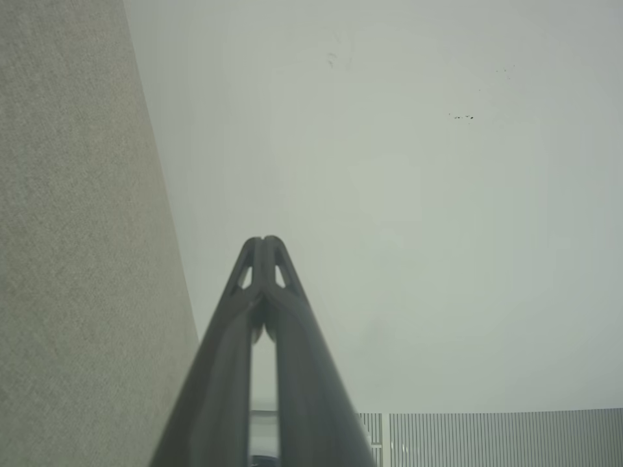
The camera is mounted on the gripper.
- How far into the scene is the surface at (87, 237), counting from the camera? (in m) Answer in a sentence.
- Looking through the camera, the surface at (87, 237) is about 0.199 m away.
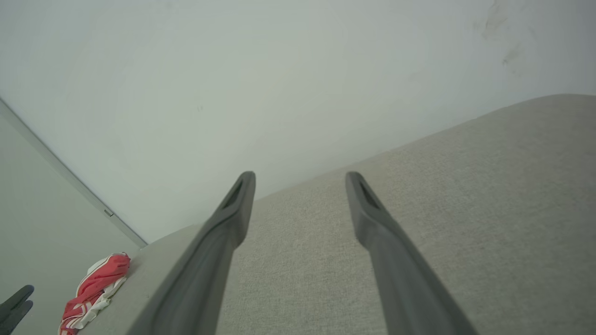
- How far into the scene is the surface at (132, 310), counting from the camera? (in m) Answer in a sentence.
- Looking through the camera, the surface at (132, 310) is about 0.393 m away.
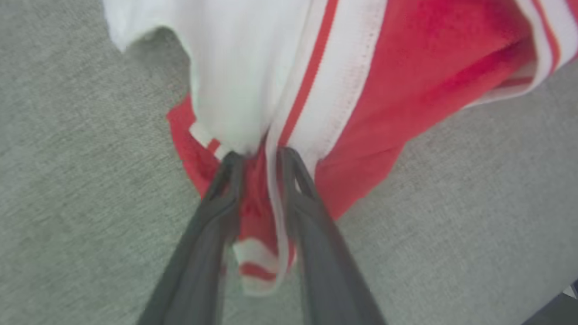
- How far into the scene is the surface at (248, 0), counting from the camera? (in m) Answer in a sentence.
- Looking through the camera, the surface at (248, 0) is about 0.084 m away.
